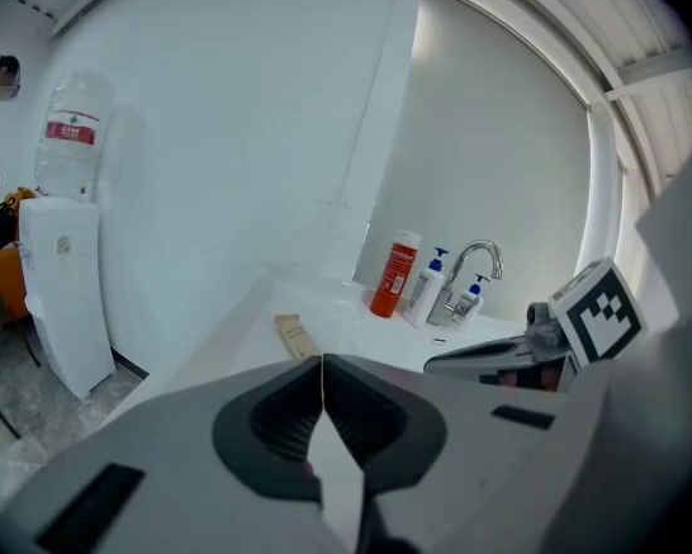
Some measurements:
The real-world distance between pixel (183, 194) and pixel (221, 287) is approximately 30.2 cm.
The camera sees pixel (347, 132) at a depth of 42.5 cm.
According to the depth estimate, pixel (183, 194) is 40.5 cm from the camera.
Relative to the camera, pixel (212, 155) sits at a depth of 39.0 cm.
